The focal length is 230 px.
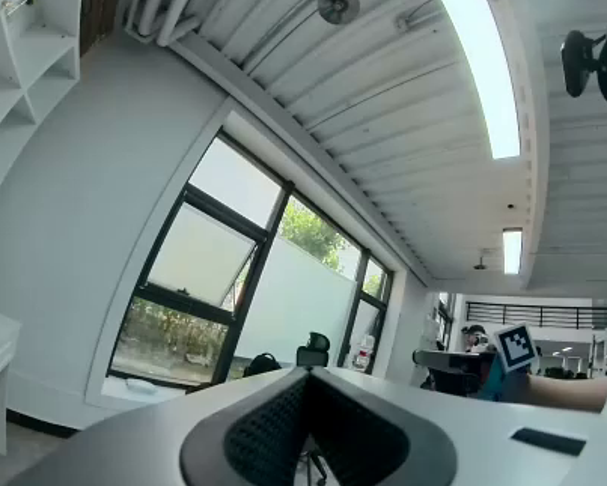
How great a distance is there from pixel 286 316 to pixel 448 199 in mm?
2252

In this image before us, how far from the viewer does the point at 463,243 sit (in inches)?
117.51

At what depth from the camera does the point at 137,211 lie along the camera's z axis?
123.2 cm

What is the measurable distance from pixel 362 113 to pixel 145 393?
106.63 inches

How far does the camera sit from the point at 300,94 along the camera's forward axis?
5.758 ft

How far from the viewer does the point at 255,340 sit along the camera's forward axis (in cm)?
209.7

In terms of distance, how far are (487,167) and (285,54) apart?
1974mm

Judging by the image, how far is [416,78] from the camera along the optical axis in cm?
132.4

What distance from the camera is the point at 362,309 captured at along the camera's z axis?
11.151 feet

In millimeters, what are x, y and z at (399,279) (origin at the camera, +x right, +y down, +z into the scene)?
(1750, 642, 3892)

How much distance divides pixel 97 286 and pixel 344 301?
2.77 meters

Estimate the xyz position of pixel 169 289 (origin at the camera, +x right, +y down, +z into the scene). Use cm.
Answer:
(-101.9, 34.2, 156.1)

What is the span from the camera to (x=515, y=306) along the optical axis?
5.68 metres

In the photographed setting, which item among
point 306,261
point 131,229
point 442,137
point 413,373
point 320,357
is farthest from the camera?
point 413,373

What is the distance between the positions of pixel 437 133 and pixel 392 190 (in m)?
0.94

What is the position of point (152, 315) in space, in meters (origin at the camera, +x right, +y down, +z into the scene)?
(-1.173, 0.545, 1.528)

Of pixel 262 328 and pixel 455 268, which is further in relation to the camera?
pixel 455 268

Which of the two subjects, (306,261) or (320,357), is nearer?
(320,357)

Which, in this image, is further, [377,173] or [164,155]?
[377,173]

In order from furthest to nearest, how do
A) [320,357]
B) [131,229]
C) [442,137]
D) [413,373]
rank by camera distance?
[413,373] > [320,357] > [442,137] > [131,229]

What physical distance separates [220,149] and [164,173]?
754 mm

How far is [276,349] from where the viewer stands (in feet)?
7.40

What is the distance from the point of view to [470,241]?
2862 millimetres
